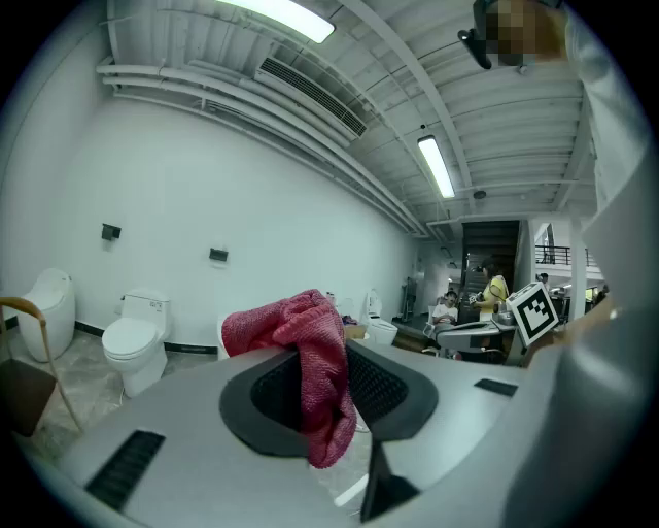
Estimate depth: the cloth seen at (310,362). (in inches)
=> Approx. 3.4 in
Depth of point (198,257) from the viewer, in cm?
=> Approx. 122.6 cm
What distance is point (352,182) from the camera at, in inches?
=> Approx. 91.8 in
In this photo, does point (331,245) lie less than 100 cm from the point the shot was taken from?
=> No
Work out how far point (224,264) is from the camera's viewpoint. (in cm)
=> Approx. 138.9 cm
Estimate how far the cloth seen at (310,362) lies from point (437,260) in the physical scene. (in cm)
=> Approx. 528.4 cm
